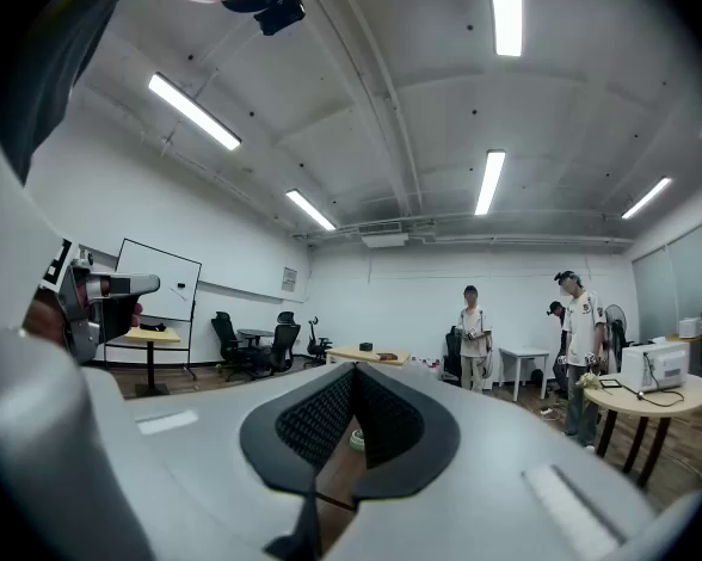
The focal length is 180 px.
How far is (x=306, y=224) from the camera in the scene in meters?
4.34

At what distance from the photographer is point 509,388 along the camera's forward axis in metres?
2.36

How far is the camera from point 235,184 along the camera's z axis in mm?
2818

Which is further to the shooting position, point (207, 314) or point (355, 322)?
point (355, 322)

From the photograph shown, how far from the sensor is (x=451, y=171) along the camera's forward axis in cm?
248.2

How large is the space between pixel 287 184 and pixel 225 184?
1.15 meters

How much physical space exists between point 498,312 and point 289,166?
181.71 inches

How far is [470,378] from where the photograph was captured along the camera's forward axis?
6.754ft

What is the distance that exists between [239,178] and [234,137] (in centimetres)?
147.9

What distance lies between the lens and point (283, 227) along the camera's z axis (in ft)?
13.72

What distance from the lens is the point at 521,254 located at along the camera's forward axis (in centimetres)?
281.1

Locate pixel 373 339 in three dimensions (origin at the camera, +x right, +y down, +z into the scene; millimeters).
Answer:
(486, 1319, 3885)

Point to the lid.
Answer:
(356, 438)

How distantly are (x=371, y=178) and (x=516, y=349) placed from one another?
13.676 ft

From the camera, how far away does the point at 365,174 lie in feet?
9.09

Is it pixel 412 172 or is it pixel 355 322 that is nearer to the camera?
pixel 412 172

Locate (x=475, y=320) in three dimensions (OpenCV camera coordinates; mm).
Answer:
(1644, 536, 2059)

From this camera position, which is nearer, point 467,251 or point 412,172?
point 412,172
